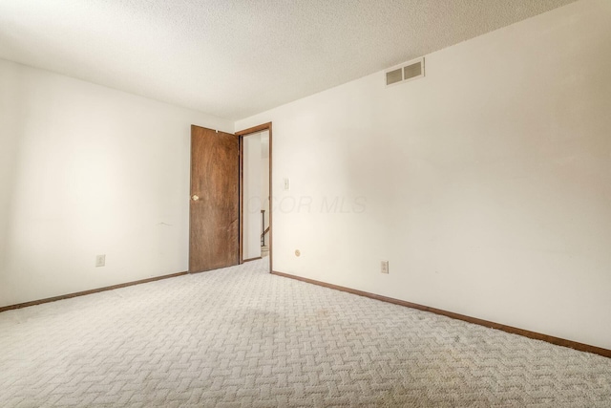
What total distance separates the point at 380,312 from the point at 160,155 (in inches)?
132

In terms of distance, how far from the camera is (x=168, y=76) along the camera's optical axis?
8.96 ft

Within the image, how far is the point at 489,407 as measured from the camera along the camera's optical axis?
1.17 metres

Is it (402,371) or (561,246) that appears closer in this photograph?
(402,371)

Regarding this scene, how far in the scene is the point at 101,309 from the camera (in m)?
2.37

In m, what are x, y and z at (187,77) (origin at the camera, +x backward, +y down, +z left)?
(-2.75, -1.39, 1.30)

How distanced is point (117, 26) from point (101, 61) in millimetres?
704

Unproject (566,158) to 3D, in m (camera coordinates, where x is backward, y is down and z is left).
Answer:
(-1.72, -0.32, -1.80)

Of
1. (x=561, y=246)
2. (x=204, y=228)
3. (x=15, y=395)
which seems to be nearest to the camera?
(x=15, y=395)

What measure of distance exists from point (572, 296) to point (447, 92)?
1779mm

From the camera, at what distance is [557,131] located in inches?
69.1

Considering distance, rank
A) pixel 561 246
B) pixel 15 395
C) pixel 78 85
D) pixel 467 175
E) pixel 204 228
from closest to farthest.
1. pixel 15 395
2. pixel 561 246
3. pixel 467 175
4. pixel 78 85
5. pixel 204 228

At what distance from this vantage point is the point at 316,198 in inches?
124

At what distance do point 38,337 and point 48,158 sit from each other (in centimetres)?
177

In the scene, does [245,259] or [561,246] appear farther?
[245,259]

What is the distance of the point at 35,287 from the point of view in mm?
2479

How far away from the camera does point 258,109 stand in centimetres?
371

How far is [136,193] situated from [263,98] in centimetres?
203

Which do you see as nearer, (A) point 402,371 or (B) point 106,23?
(A) point 402,371

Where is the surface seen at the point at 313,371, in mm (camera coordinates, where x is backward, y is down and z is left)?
(-1437, 961, -47)

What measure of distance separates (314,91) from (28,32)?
8.46ft

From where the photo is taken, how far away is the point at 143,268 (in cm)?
323

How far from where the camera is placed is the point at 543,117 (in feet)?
5.90
